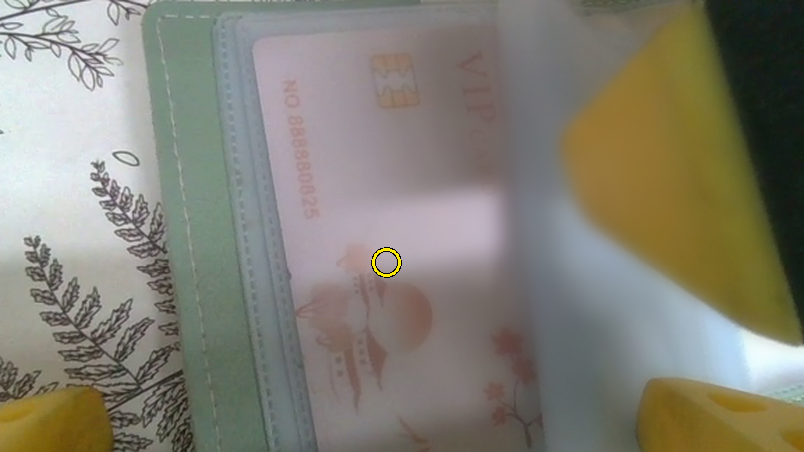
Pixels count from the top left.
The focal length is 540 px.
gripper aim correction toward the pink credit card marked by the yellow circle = 0 cm right and 2 cm up
